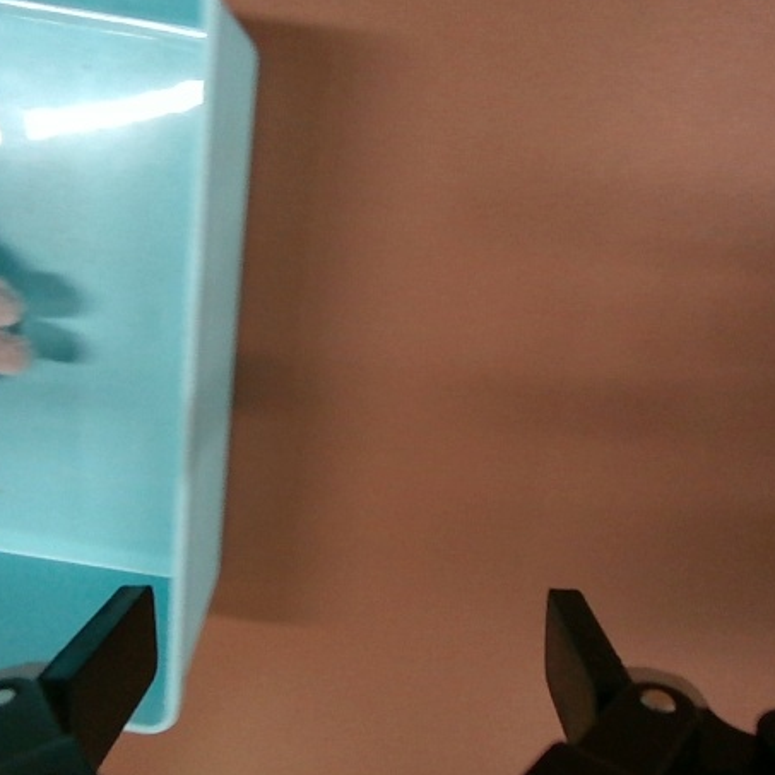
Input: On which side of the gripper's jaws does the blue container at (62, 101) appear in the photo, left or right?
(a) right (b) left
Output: b
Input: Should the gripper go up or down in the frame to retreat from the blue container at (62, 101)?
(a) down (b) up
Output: a
